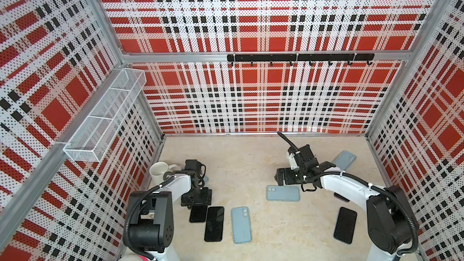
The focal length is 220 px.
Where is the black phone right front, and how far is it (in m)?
(342, 229), 0.904 m
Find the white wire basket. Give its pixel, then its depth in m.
(88, 142), 0.695 m
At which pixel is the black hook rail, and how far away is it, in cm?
(348, 58), 89.9 cm
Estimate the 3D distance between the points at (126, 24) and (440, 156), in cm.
125.5
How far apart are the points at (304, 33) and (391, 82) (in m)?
0.487
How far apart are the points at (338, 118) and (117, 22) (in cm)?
108.0
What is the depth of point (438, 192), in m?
0.810
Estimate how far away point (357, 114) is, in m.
1.181
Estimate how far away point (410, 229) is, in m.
0.440
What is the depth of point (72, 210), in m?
0.684
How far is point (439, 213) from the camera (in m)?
0.807
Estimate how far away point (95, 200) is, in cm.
77.8
